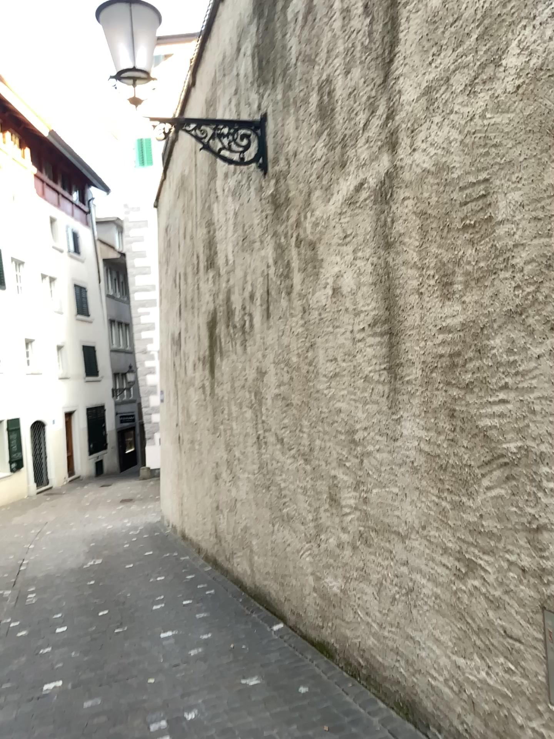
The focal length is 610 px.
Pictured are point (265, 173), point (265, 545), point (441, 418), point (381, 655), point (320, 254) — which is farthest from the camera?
point (265, 545)

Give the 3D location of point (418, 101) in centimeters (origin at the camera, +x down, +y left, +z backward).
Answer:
(-105, -57, -247)

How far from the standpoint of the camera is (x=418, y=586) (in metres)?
2.60

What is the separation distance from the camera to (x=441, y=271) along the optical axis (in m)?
2.33

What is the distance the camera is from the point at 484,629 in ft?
7.05

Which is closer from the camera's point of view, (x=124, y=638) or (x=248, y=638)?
(x=248, y=638)

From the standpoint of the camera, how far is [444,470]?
2367mm

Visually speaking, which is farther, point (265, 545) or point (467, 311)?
point (265, 545)

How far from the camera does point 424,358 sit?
2.47 meters

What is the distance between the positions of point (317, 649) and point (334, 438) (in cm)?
153

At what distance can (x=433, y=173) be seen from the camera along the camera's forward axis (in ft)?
7.79

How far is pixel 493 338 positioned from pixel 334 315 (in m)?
1.39

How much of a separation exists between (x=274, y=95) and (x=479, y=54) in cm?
261

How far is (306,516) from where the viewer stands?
4004 mm

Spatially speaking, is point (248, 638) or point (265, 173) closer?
point (248, 638)

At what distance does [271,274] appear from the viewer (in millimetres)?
4562

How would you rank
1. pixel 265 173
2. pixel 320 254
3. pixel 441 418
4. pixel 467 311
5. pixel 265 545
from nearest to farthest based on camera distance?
pixel 467 311, pixel 441 418, pixel 320 254, pixel 265 173, pixel 265 545

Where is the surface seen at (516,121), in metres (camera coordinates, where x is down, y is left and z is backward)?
(-0.74, -0.74, -1.89)

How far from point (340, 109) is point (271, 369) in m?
2.05

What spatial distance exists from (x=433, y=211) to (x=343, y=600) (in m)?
2.20

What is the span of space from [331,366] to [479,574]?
152cm

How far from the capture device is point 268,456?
4844 mm

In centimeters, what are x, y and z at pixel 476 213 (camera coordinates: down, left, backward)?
(-51, -69, -211)
